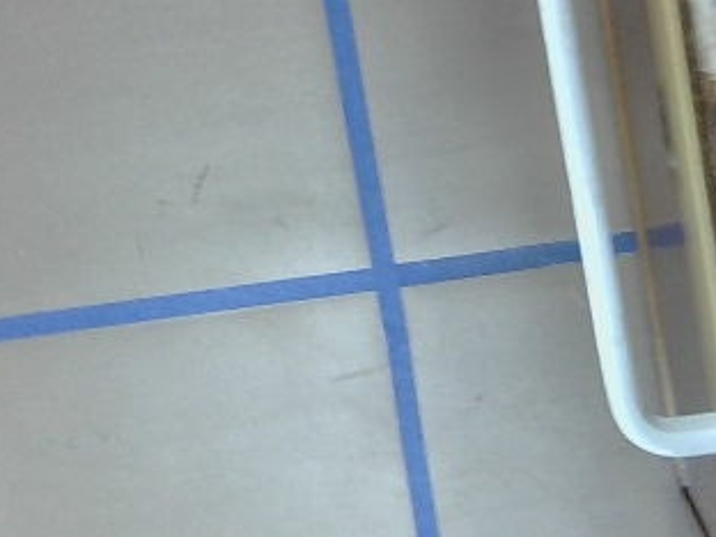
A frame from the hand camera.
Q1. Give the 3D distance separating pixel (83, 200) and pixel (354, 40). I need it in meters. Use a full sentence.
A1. The direct distance between pixel (83, 200) and pixel (354, 40) works out to 0.133 m.

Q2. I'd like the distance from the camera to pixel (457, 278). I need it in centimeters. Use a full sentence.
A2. Looking through the camera, pixel (457, 278) is about 45.1 cm away.

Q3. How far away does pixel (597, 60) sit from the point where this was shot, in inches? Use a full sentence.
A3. Pixel (597, 60) is at a depth of 16.7 in.

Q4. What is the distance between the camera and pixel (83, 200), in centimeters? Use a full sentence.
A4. Along the camera's viewing axis, pixel (83, 200) is 45.8 cm out.

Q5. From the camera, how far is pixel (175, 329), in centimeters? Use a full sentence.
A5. The z-distance from the camera to pixel (175, 329) is 46.7 cm.

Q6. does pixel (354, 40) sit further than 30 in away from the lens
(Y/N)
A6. N

